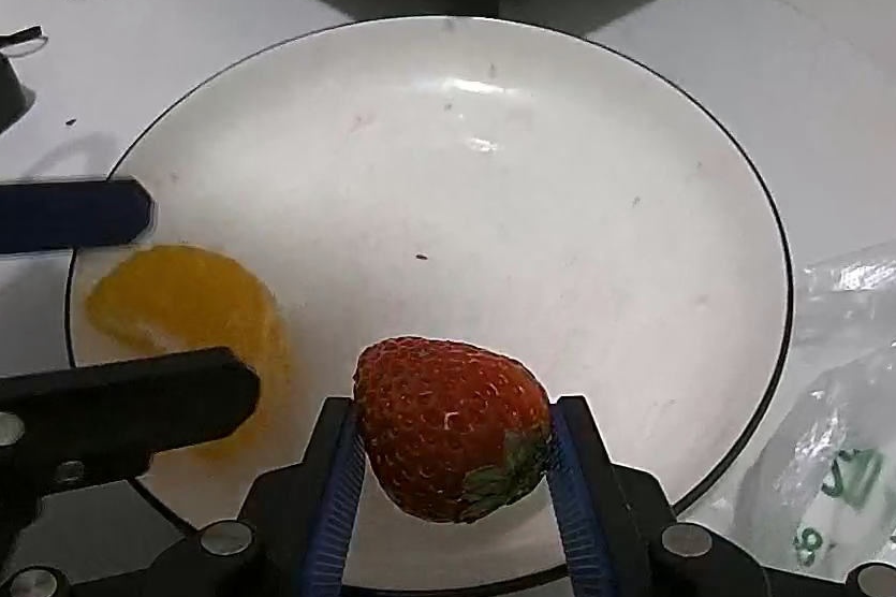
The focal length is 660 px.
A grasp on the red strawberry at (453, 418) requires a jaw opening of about 3 centimetres.
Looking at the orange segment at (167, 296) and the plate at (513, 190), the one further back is the plate.
